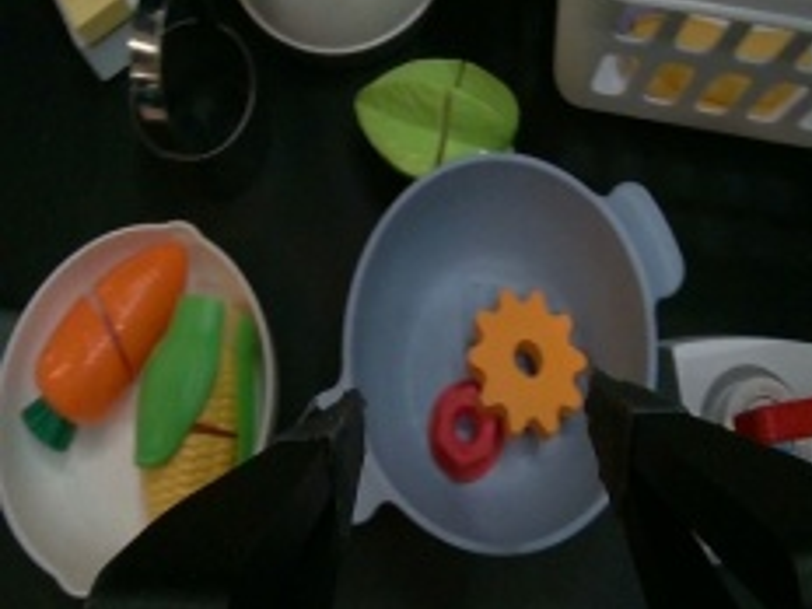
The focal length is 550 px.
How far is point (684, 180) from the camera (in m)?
0.273
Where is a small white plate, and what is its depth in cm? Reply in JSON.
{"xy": [64, 474], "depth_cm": 24.4}
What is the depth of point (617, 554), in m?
0.242
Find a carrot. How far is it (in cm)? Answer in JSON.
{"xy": [113, 323], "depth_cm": 23.9}
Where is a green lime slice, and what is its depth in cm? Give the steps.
Location: (439, 113)
Opposite edges: (364, 134), (509, 91)
Span in the image = sqrt((509 - 364)^2 + (134 - 91)^2) = 151 px
Real span: about 6.4 cm
Depth = focal length * real span / span in the image = 550 * 6.4 / 151 = 23.3 cm
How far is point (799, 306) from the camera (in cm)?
26.2
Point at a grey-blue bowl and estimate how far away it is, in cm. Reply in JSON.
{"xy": [579, 246], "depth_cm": 21.9}
